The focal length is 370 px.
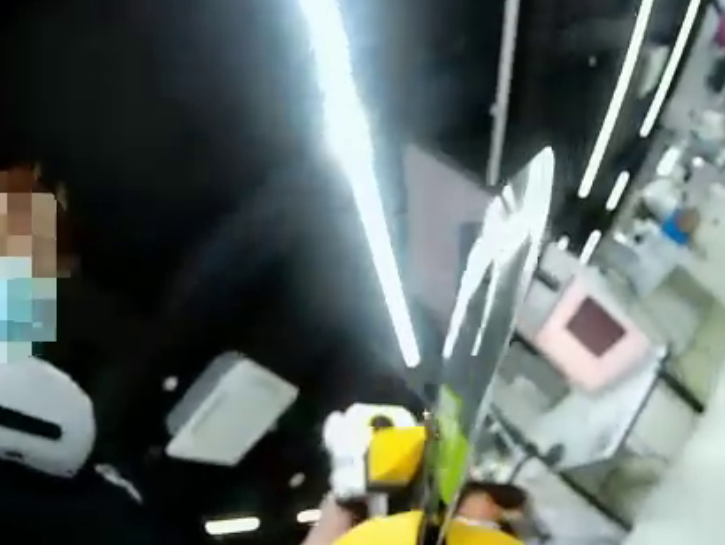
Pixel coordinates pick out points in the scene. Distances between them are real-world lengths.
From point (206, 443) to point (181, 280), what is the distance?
3.890 ft

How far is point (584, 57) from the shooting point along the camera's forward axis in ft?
9.965

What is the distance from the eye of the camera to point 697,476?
311mm

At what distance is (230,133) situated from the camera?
192.9 cm

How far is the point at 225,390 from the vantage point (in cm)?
239.8

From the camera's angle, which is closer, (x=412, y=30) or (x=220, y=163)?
(x=220, y=163)

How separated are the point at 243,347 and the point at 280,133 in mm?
1612

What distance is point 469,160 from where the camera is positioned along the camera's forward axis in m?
3.456

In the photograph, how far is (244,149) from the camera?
2.048 m

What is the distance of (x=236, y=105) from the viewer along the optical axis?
6.062 ft

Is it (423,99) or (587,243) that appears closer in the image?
(423,99)

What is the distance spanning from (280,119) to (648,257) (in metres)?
3.051

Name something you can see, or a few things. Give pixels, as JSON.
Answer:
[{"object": "shiny flat packet", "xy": [490, 301]}]

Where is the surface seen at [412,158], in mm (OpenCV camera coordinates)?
(100, -250, 786)

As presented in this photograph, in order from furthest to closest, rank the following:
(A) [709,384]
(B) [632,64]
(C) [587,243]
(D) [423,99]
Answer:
(C) [587,243] → (B) [632,64] → (D) [423,99] → (A) [709,384]

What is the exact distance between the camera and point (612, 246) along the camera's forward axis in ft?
12.424

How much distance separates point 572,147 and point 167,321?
15.185 ft

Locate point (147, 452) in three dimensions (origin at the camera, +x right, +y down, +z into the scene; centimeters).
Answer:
(-189.4, 135.7, 252.9)
